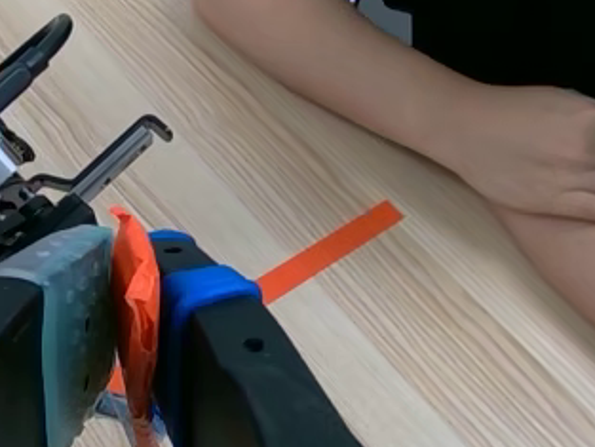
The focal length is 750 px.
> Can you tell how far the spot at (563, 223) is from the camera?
Roughly 50.9 cm from the viewpoint.
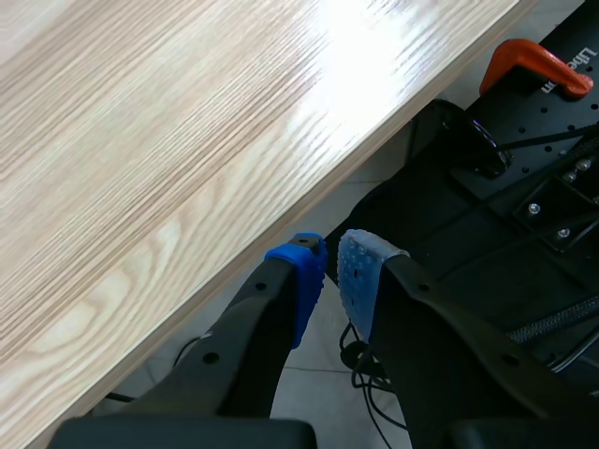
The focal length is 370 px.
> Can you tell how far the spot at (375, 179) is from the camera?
Roughly 88.5 cm from the viewpoint.
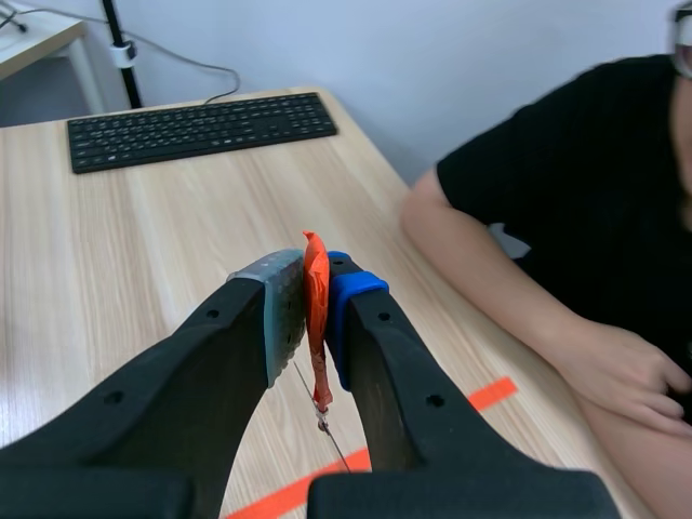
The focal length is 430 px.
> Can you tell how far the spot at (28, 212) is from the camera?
Roughly 55.2 cm from the viewpoint.
